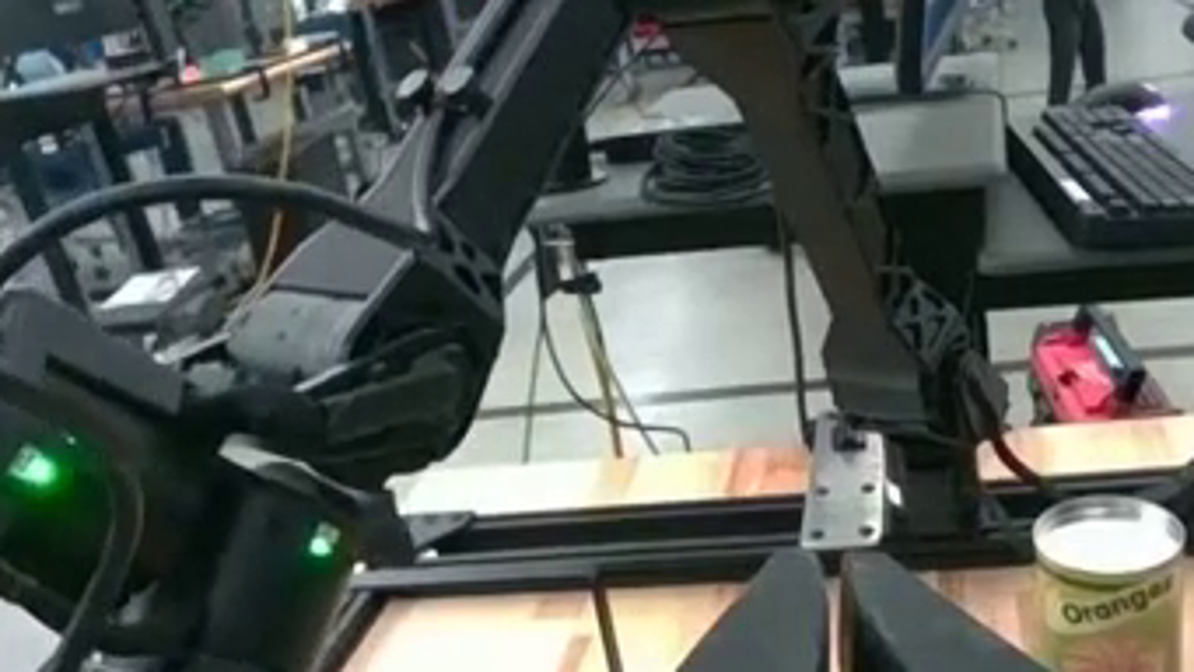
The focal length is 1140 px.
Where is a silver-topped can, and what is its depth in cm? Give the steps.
Position in the image: (1104, 617)
Endpoints: (1024, 615), (1181, 618)
Apparent size = sqrt((1181 - 1024)^2 + (618 - 615)^2) = 157 px
True size: about 7.0 cm
Distance = focal length * true size / apparent size = 1140 * 7.0 / 157 = 50.8 cm
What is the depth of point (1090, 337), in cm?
194.0
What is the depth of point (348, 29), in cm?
516.0
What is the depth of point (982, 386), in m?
0.645
